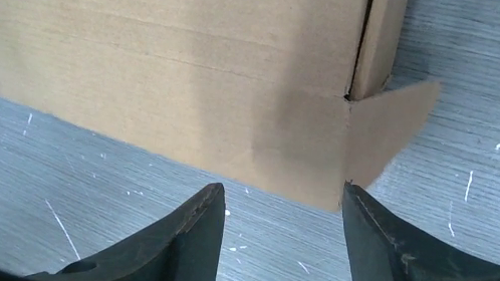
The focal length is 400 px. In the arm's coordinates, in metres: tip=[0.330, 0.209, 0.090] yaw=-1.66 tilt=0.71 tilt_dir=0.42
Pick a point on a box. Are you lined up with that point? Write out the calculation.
Box: pixel (216, 32)
Where the gripper would land, going straight down: (294, 176)
Error right in the picture ≈ -0.030 m
Error up in the picture ≈ 0.058 m
Picture right, in the arm's axes = (cos(yaw), sin(yaw)) = (cos(-1.66), sin(-1.66)) = (-0.089, -0.996)
Picture up, in the arm's axes = (-sin(yaw), cos(yaw)) = (0.996, -0.089)
Move = error right · picture right + error up · picture up = -0.030 · (-0.089, -0.996) + 0.058 · (0.996, -0.089) = (0.060, 0.025) m
Goal = tip + move = (0.330, 0.209) + (0.060, 0.025) = (0.390, 0.234) m
Length of the move = √(0.060² + 0.025²) = 0.065 m
Lined up (within 0.02 m)? 0.065 ≥ 0.02, so no
